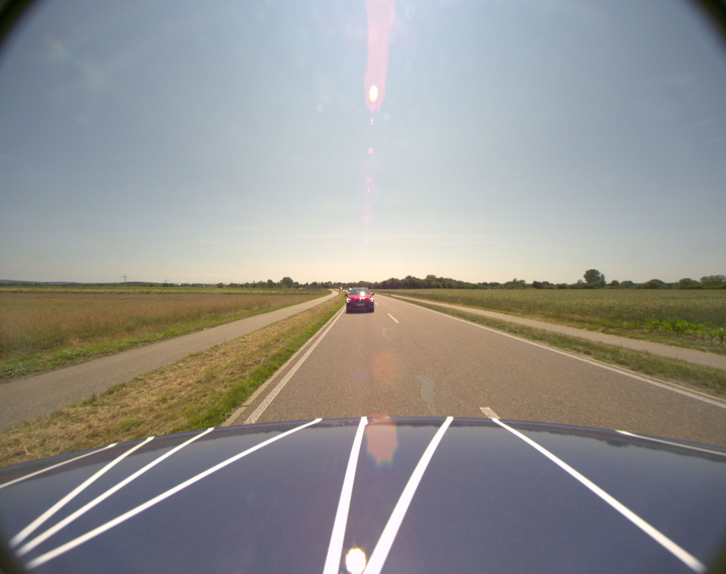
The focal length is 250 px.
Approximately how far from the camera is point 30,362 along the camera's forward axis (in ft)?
21.6

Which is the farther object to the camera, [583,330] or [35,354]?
[583,330]

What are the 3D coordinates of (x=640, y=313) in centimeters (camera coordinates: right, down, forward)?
(1473, 126, 1362)

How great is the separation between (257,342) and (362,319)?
5.69 metres

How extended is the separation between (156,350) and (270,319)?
792 centimetres

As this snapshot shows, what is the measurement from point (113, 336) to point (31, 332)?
229 cm

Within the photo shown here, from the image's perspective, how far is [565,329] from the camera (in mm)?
12809

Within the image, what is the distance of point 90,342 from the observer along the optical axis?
9.15 metres

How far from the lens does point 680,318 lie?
13653mm

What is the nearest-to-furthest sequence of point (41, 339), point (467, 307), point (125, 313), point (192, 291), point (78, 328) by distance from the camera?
point (41, 339), point (78, 328), point (125, 313), point (467, 307), point (192, 291)

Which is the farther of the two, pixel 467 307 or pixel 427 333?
pixel 467 307

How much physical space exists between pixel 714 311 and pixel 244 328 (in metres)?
25.4

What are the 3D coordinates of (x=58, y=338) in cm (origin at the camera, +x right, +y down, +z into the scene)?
(-940, 150, 783)

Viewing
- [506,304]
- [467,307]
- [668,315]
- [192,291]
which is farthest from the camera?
[192,291]

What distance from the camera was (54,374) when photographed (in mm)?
6317

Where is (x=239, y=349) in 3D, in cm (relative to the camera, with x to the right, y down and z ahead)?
(-376, 180, 765)

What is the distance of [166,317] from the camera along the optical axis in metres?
12.3

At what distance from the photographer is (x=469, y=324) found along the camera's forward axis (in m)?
10.8

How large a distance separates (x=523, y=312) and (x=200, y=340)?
20577 millimetres

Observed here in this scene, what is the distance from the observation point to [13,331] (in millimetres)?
7363

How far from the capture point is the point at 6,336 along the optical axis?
6.85 meters

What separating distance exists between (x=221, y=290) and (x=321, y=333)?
75.3 metres

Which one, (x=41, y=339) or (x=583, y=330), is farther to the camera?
(x=583, y=330)
